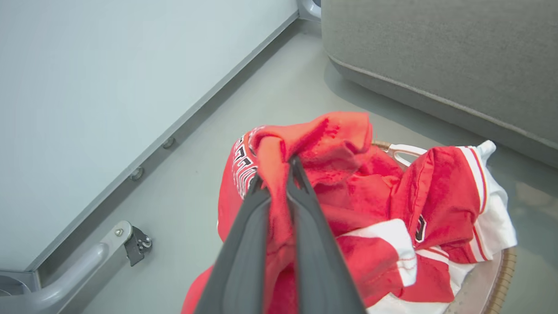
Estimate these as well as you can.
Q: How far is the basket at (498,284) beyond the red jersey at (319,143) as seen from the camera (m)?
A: 0.119 m
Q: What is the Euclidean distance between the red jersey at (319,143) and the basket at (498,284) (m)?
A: 0.278 m
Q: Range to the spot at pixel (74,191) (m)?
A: 0.433 m
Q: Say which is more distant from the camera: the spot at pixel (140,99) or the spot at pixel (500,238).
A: The spot at pixel (140,99)
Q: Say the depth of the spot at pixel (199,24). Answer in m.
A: 0.461 m
